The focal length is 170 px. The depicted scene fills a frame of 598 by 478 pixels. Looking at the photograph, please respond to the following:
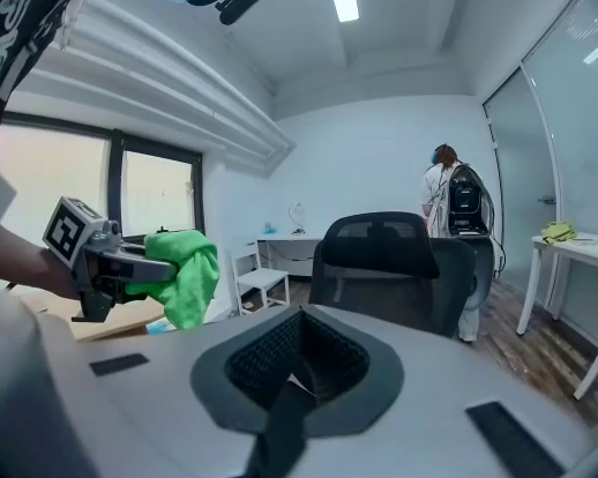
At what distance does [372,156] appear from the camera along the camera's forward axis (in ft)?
6.995

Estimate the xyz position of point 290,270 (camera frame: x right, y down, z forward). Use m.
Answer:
(-0.130, 0.480, 2.608)

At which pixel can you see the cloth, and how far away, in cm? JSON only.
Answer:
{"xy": [185, 273], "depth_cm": 20.3}

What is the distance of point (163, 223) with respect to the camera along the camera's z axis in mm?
1492

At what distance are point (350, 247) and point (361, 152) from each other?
213.3 centimetres

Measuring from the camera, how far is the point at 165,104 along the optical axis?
3.230 feet

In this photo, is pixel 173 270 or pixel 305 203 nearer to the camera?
pixel 173 270

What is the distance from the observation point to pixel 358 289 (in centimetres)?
56.3

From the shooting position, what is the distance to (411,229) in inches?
17.42

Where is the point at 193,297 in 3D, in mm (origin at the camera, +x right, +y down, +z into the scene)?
(-131, 75, 196)

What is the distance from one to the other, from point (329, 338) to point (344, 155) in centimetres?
259.8

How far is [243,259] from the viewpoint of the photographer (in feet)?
6.866

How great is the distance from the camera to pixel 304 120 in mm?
2424

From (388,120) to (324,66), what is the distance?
4.849 ft

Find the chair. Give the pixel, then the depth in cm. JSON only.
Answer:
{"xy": [395, 258], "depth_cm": 49.1}

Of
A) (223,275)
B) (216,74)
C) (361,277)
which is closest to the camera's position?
(361,277)

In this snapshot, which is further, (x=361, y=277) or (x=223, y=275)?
(x=223, y=275)

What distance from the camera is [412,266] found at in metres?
0.451

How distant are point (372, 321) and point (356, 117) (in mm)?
2857
